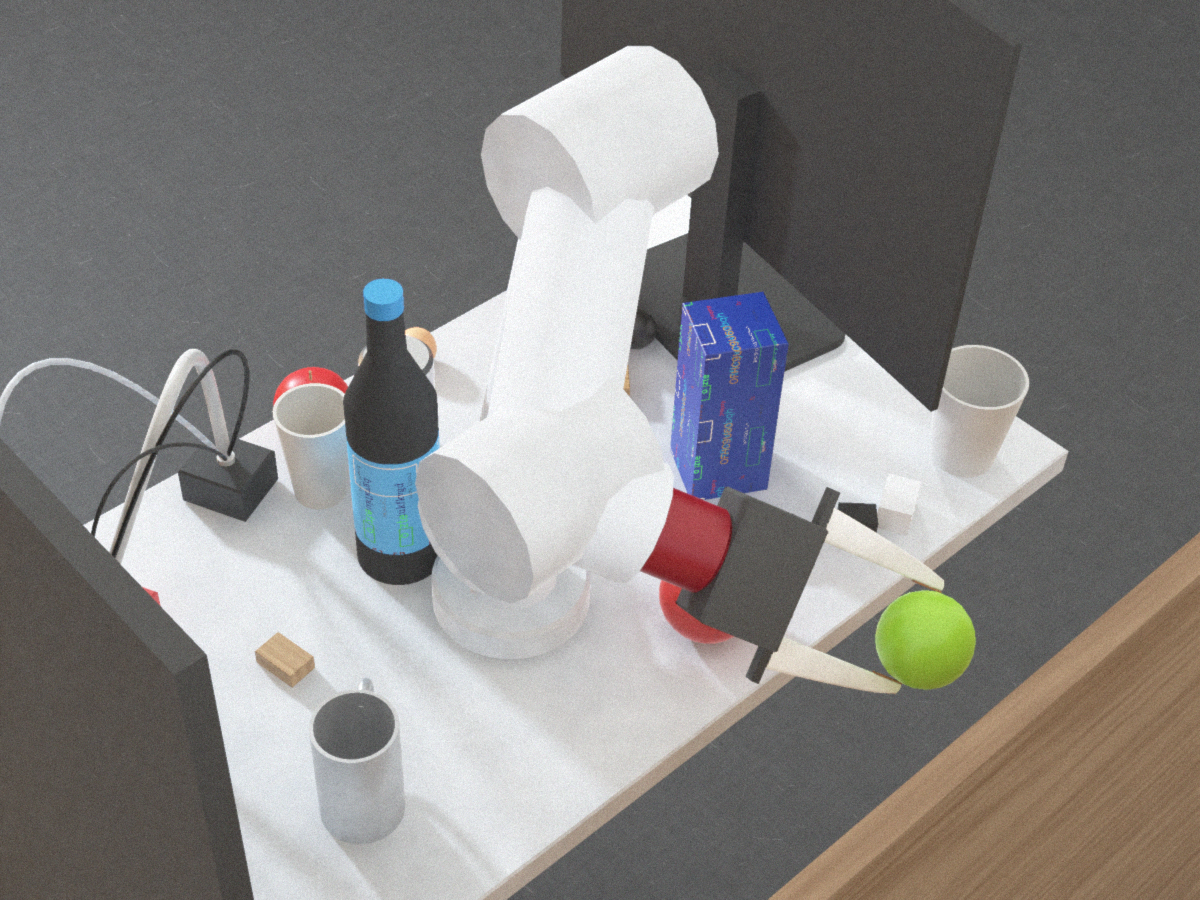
Prompt: Of the point at (x=674, y=208) and the bottle @ (x=389, y=444), which sits deeper in the scene?
Response: The point at (x=674, y=208).

Prompt: Estimate depth: the mug @ (x=363, y=784). Use centimeters. Roughly is fine.
Response: Approximately 134 cm.

Prompt: If I'm looking through this camera, how far away is the point at (x=650, y=97) in centimeters? Roughly is fine.
Response: Approximately 113 cm.

